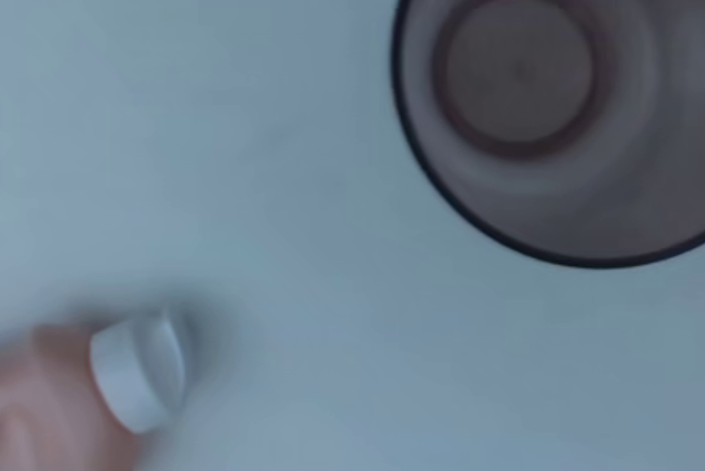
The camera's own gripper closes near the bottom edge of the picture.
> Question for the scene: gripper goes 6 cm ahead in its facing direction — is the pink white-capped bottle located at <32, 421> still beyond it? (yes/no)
Yes
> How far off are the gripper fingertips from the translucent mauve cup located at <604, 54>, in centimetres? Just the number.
17.2
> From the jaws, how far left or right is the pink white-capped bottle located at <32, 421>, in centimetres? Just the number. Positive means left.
+8.0
